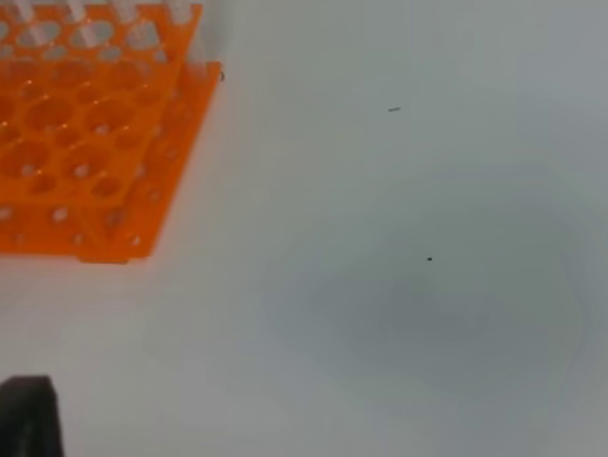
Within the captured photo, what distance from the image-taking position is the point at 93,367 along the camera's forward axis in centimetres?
45.4

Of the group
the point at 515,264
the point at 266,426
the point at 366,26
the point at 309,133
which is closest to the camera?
the point at 266,426

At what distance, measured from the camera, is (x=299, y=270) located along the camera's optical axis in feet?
1.551

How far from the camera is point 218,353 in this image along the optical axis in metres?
0.446

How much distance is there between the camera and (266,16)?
2.071ft

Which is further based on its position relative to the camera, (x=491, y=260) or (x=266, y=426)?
(x=491, y=260)

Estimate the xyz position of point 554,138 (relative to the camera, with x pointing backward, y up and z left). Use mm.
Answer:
(-505, 54, -149)

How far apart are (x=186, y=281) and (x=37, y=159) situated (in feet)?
0.355

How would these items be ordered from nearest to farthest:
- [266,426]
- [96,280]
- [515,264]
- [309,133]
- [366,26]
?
1. [266,426]
2. [515,264]
3. [96,280]
4. [309,133]
5. [366,26]

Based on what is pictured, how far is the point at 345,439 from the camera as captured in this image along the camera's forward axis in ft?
1.323

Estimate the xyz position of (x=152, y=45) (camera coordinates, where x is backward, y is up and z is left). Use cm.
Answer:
(-56.6, 11.9, 9.8)

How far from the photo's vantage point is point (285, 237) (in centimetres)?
49.0

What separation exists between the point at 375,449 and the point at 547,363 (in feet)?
0.303

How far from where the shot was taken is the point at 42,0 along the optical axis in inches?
24.62

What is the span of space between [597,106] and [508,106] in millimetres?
53

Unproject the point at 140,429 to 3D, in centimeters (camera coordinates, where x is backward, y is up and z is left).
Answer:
(-42.6, -9.7, 7.8)

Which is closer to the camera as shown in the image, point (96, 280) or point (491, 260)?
point (491, 260)

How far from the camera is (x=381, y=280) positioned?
1.505 feet

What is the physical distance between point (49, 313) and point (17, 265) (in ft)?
0.146

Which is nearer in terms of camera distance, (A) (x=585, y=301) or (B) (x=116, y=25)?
(A) (x=585, y=301)

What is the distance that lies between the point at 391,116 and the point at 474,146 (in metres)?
0.060

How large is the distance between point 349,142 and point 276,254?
9.4cm

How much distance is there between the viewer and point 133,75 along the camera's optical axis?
53.0cm
